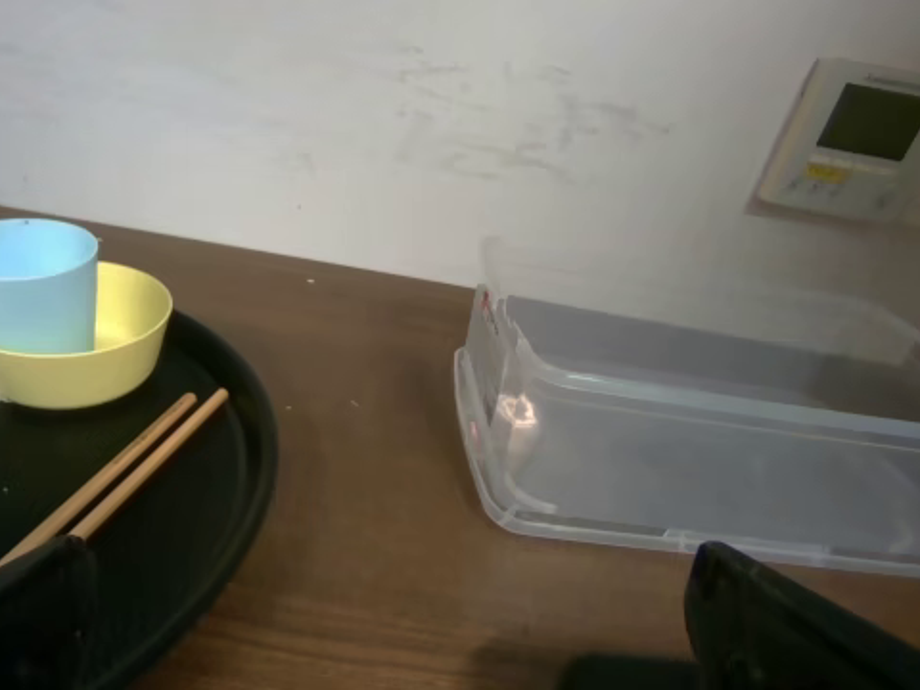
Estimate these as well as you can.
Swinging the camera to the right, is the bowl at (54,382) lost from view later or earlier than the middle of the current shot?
Earlier.
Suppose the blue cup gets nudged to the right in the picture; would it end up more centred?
Yes.
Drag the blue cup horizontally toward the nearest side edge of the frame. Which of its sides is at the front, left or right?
Left.
